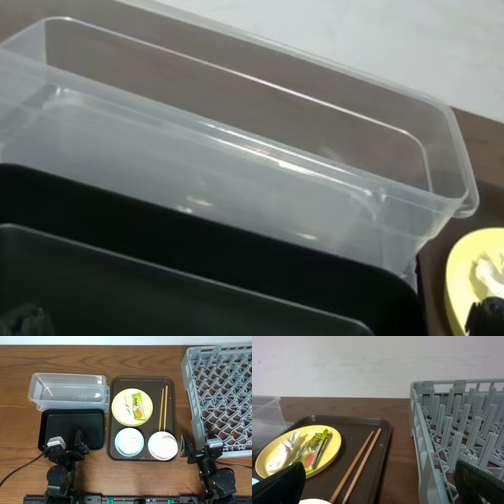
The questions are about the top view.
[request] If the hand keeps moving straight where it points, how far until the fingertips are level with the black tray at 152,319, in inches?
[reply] 5 inches.
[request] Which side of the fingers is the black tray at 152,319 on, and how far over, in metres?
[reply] 0.06 metres to the left.
